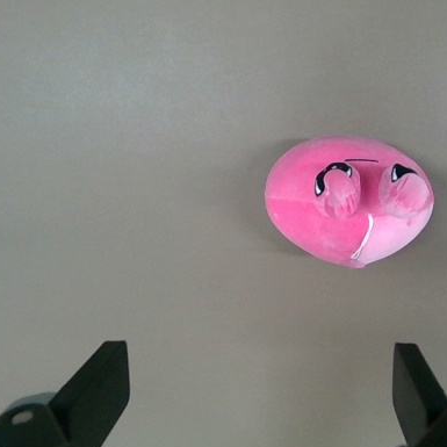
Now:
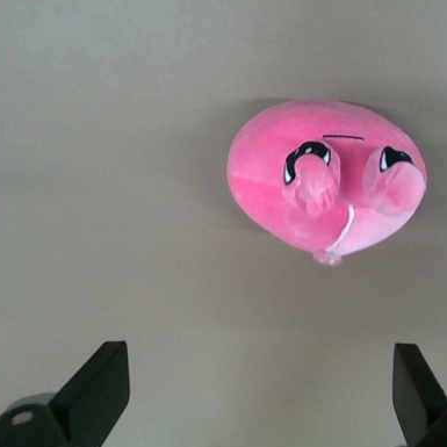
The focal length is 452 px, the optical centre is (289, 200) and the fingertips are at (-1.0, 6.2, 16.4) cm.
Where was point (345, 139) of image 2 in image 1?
[363, 162]
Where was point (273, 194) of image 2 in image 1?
[305, 209]
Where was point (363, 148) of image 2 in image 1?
[378, 167]
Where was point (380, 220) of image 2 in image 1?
[395, 225]
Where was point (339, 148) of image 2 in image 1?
[358, 167]
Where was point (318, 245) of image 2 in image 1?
[344, 254]
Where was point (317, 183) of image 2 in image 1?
[342, 190]
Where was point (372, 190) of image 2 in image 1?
[386, 198]
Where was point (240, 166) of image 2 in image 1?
[277, 190]
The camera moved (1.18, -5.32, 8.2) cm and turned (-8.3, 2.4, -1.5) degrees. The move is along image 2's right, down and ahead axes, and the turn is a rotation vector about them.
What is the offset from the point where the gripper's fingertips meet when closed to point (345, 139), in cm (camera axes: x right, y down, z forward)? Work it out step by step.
In image 1: (363, 162)
Lens distortion: small
Corrected for the turn = (363, 162) rotated by (8.3, -2.4, 1.5) degrees = (347, 97)
Shift in y = 97 - 139 = -42 px
Pixels from centre = 97 - 200 = -103 px
Depth = (focal length * move down - pixels from centre * move ahead) / shift = (452 * (-5.32) - (-103) * 8.2) / (-42) = (-2404.64 - (-844.6)) / (-42) = -1560.04 / (-42) = 37.1 cm
Right of the camera = (x - centre x) * depth / focal length = (345 - 289) * 37.1 / 452 = 4.6 cm
Down from the camera = (y - centre y) * depth / focal length = (139 - 200) * 37.1 / 452 = -5.0 cm
Offset = (right, down, depth) - fingertips = (4.6, -5.0, 37.1) - (-1.0, 6.2, 16.4) = (5.6, -11.2, 20.7) cm
Between the fingers? no
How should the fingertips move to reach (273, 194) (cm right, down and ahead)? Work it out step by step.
In image 1: (305, 209)
Lens distortion: small
Corrected for the turn = (305, 209) rotated by (8.3, -2.4, 1.5) degrees = (287, 143)
Shift in y = 143 - 194 = -51 px
Pixels from centre = 143 - 200 = -57 px
Depth = (focal length * move down - pixels from centre * move ahead) / shift = (452 * (-5.32) - (-57) * 8.2) / (-51) = (-2404.64 - (-467.4)) / (-51) = -1937.24 / (-51) = 38.0 cm
Right of the camera = (x - centre x) * depth / focal length = (273 - 289) * 38.0 / 452 = -1.3 cm
Down from the camera = (y - centre y) * depth / focal length = (194 - 200) * 38.0 / 452 = -0.5 cm
Offset = (right, down, depth) - fingertips = (-1.3, -0.5, 38.0) - (-1.0, 6.2, 16.4) = (-0.3, -6.7, 21.6) cm
Between the fingers? no
